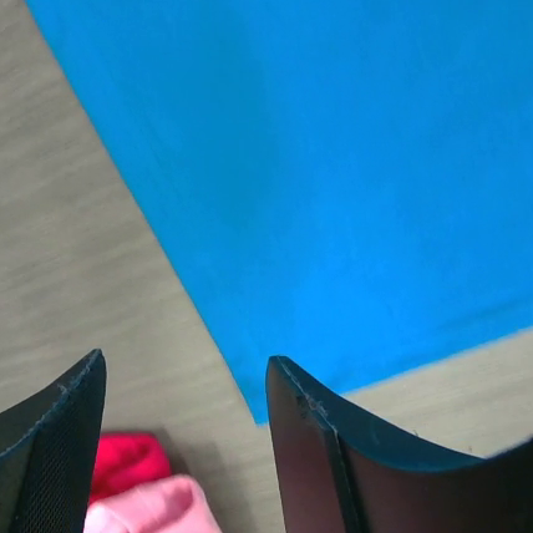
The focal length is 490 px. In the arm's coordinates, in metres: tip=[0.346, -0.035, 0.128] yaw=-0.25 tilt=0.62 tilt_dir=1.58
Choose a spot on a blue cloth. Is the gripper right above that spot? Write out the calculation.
Blue cloth: at (361, 177)
Where the gripper would land: (230, 276)
Gap right in the image ~ 0.062 m
Gap up in the image ~ 0.051 m
Image right, in the arm's axes = (cos(yaw), sin(yaw)) = (cos(-0.25), sin(-0.25)) = (0.969, -0.247)
Image up, in the arm's axes = (-sin(yaw), cos(yaw)) = (0.247, 0.969)
Move = gap right * image right + gap up * image up = 0.062 * (0.969, -0.247) + 0.051 * (0.247, 0.969) = (0.073, 0.034) m
Goal = tip + move = (0.346, -0.035) + (0.073, 0.034) = (0.419, -0.001) m
Distance to move = sqrt(0.073**2 + 0.034**2) = 0.081 m
Lined up (within 0.02 m)? 0.081 >= 0.02, so no
